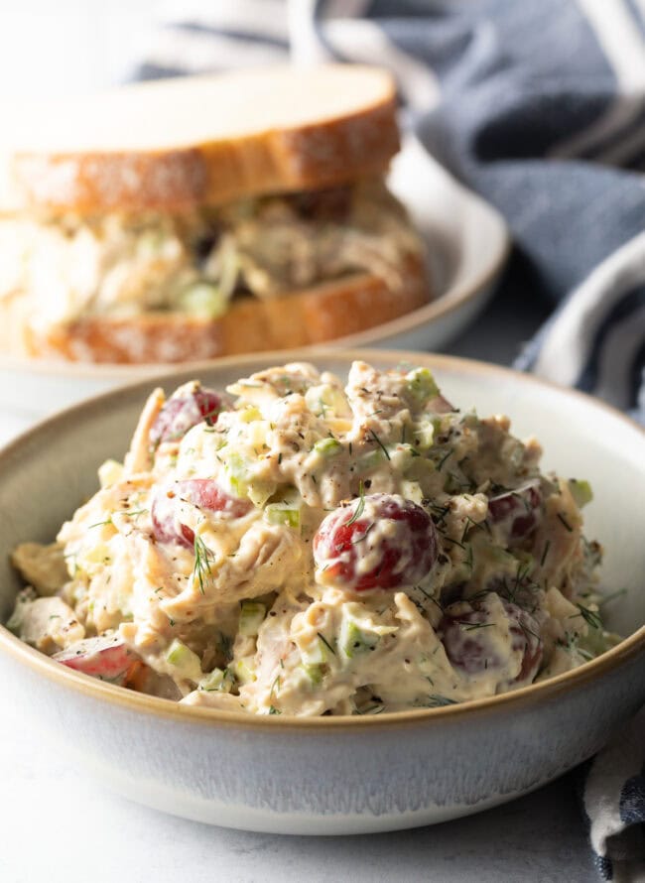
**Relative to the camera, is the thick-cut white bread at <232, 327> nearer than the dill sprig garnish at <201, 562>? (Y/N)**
N.

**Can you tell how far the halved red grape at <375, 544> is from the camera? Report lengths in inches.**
Approximately 13.3 inches.

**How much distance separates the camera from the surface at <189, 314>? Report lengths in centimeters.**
Approximately 56.3 centimeters.

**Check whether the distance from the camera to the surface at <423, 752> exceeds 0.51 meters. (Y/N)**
N.

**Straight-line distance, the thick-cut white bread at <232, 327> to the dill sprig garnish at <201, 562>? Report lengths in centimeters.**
Approximately 22.4 centimeters.

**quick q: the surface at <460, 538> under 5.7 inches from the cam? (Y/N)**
N.

